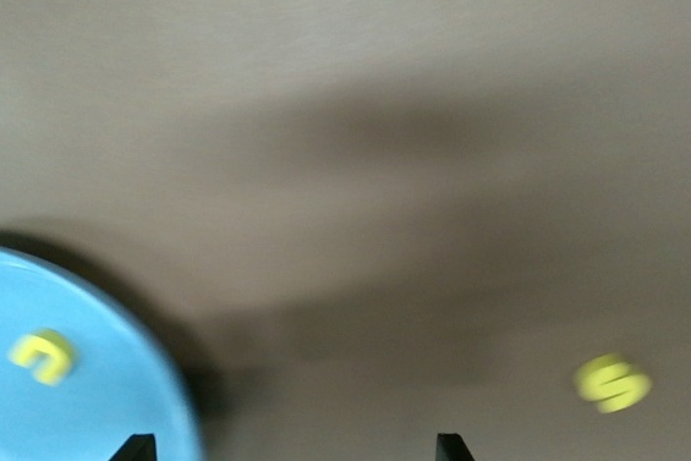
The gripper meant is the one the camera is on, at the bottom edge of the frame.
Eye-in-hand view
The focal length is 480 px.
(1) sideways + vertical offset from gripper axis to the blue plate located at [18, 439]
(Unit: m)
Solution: Left: 0.161 m; down: 0.043 m.
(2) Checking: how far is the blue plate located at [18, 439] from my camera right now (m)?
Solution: 0.261 m.
